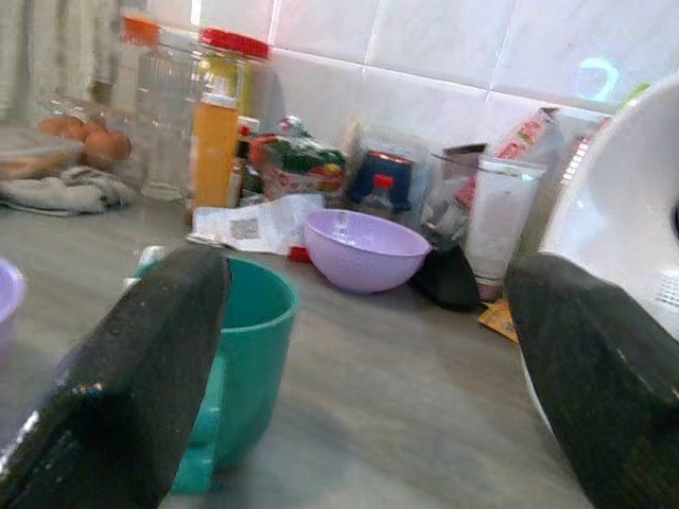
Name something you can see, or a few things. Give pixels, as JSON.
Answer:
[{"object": "mug", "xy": [249, 362]}]

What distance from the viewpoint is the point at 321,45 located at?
2.209 ft

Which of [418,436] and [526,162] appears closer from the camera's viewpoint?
[418,436]

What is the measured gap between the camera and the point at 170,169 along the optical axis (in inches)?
25.06

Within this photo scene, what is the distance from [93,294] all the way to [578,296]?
375 millimetres

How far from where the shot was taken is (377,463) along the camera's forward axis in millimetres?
248

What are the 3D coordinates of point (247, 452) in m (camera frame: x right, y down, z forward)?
(-0.048, 0.112, 0.233)

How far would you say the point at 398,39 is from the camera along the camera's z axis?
24.47 inches

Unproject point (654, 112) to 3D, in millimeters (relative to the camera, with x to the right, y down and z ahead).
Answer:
(263, -112, 348)

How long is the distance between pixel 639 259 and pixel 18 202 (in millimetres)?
612

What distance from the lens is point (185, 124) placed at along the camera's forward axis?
25.02 inches

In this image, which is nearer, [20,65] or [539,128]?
[539,128]

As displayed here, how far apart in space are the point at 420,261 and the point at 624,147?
0.674 ft

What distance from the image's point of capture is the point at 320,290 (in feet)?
1.490

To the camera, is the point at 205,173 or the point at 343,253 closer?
the point at 343,253

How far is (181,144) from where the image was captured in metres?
0.632

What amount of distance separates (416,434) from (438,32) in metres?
0.539

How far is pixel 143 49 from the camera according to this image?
2.511 feet
